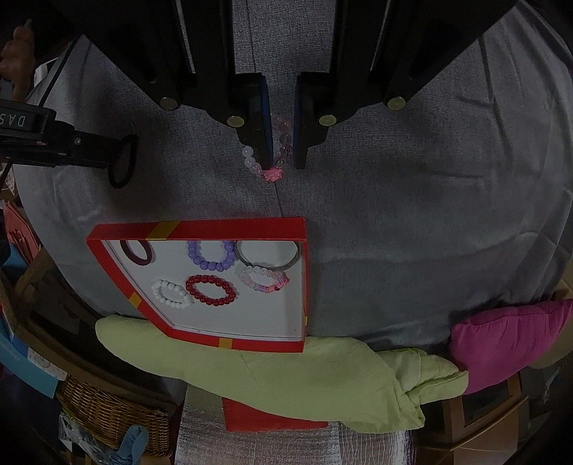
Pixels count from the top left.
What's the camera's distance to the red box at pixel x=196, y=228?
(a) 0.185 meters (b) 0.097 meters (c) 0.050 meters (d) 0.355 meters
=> (a) 0.185 meters
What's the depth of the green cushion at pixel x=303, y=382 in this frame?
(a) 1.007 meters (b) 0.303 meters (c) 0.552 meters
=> (b) 0.303 meters
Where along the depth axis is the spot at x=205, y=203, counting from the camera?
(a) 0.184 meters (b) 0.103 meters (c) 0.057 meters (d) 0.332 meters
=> (a) 0.184 meters
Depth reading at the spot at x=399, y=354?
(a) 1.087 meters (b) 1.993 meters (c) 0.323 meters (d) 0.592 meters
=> (c) 0.323 meters
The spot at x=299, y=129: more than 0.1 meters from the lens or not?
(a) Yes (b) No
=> (b) No
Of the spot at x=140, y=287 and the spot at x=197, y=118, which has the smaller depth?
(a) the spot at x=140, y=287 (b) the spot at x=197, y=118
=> (b) the spot at x=197, y=118
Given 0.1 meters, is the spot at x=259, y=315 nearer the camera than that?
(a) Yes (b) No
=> (b) No
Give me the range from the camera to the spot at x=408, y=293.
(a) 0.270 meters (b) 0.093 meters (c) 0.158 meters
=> (a) 0.270 meters
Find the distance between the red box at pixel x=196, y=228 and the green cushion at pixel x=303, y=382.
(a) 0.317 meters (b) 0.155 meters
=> (a) 0.317 meters
